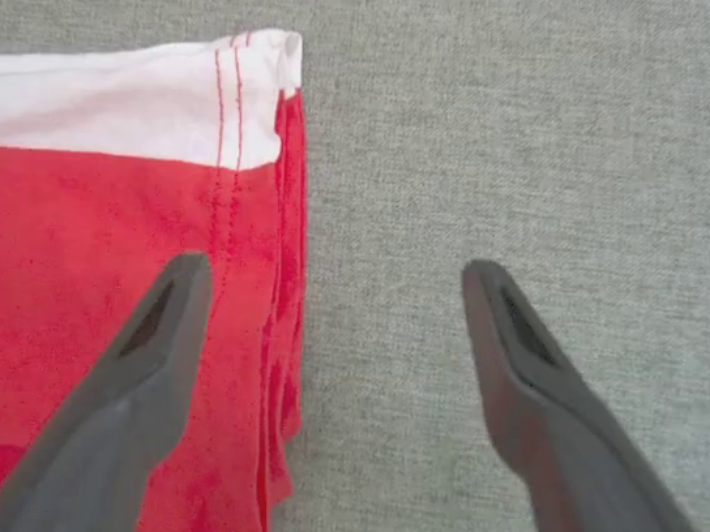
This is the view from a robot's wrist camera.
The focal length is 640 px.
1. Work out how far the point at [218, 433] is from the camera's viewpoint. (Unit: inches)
6.4 inches.
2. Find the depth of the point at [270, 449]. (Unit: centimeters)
16.5 centimeters.
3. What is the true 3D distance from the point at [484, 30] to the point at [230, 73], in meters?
0.070 meters.
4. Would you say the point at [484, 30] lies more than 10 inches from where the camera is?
No.
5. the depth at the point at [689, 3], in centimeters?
17.4 centimeters.
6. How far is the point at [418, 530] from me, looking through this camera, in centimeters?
16.4 centimeters.
